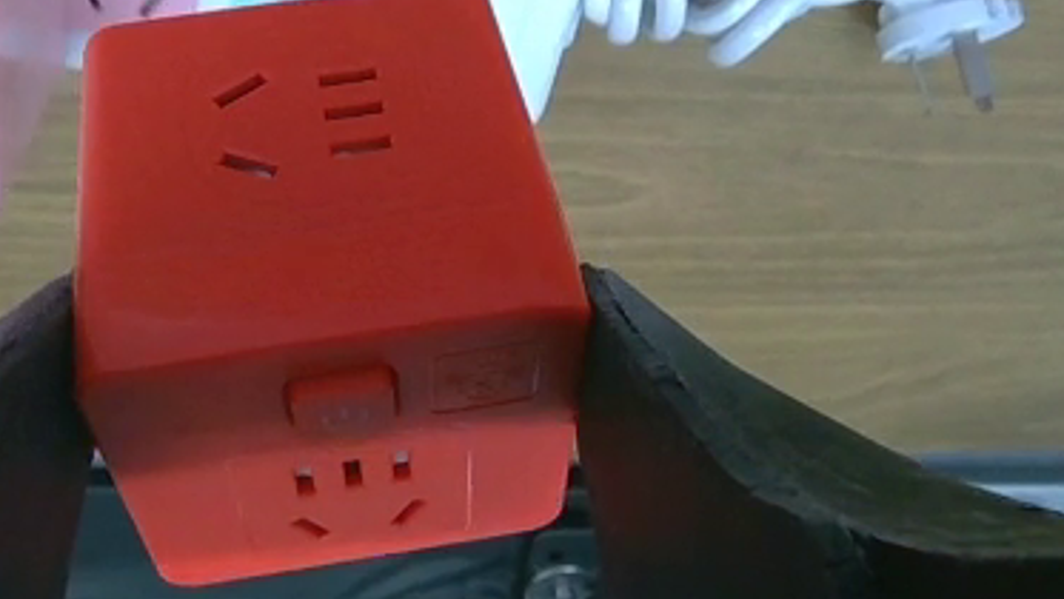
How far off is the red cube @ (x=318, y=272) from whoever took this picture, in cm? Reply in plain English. The red cube @ (x=318, y=272) has a depth from the camera of 12.9 cm.
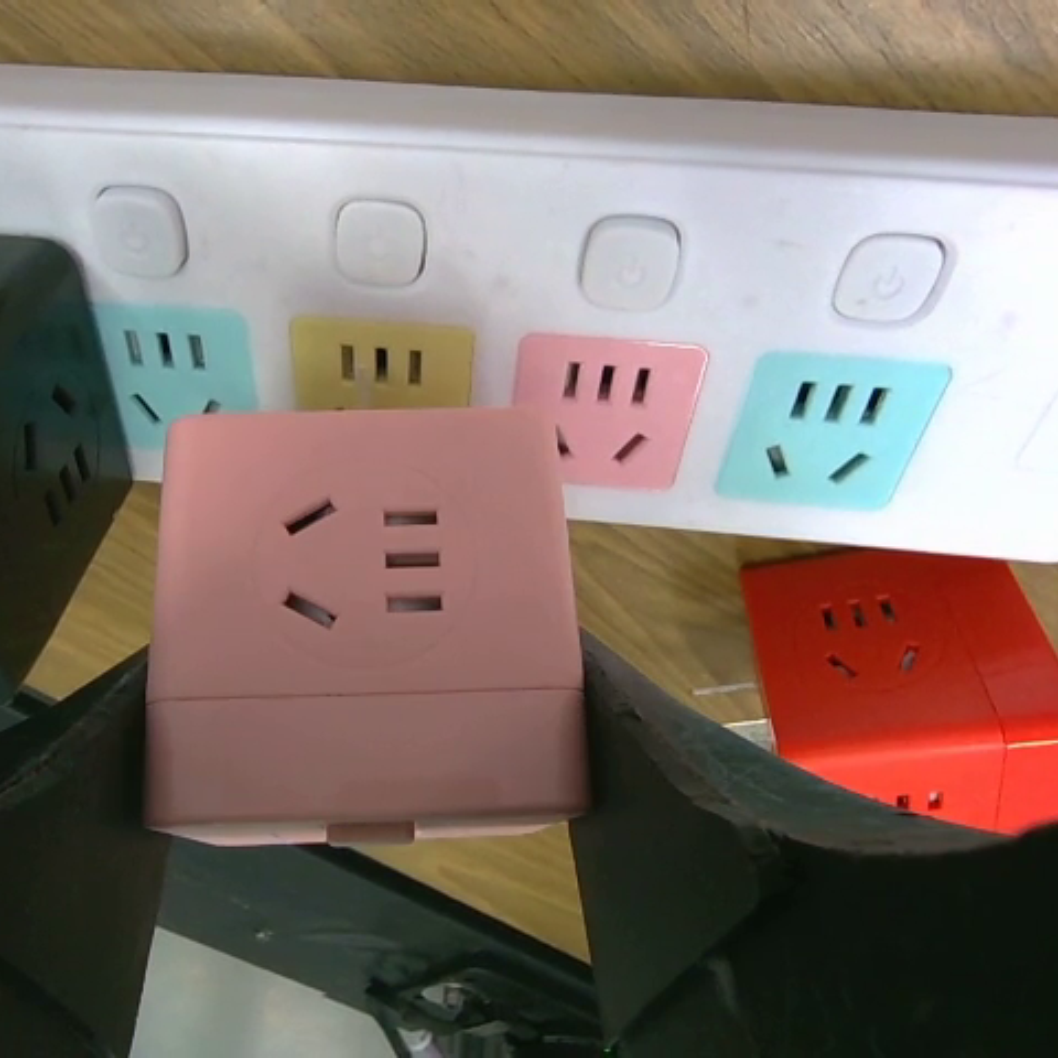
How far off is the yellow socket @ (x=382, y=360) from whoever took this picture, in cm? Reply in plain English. The yellow socket @ (x=382, y=360) has a depth from the camera of 16.9 cm.
